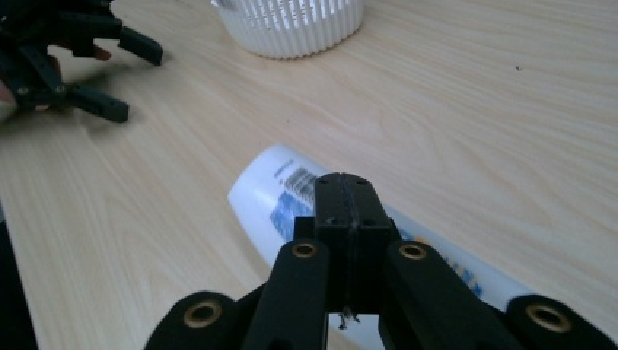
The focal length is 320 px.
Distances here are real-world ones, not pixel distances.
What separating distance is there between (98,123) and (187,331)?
12.25 inches

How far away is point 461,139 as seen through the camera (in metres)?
0.200

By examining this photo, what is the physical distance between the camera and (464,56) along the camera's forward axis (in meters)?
0.242

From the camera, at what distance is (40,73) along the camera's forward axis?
245mm

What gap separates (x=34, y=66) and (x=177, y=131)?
4.56 inches

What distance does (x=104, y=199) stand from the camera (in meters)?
0.237

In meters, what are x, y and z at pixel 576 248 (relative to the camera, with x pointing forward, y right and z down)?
(0.151, 0.128, 0.035)

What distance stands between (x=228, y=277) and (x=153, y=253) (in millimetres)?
57

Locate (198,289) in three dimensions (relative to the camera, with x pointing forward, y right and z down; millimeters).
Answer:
(180, -62, 65)

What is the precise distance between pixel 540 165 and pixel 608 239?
0.048 metres

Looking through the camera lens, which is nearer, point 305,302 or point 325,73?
point 305,302

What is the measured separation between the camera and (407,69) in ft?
0.812

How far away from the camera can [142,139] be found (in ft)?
0.881

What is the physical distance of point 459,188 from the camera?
181mm

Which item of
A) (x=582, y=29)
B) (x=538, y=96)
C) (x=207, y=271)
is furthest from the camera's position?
(x=582, y=29)

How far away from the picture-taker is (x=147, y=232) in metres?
0.210

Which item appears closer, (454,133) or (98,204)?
(454,133)

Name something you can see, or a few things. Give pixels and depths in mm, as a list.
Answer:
- tube (282, 187): 164 mm
